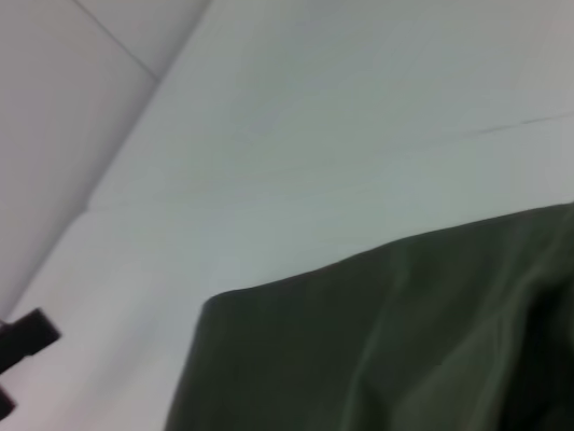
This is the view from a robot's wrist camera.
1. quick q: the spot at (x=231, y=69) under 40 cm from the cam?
nope
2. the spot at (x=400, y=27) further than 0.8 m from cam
nope
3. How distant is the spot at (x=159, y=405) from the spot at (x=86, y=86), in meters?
0.54 m
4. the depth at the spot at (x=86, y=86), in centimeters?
87 cm
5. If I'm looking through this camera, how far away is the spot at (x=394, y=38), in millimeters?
547 mm
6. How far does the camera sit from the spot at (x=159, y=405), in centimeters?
46 cm
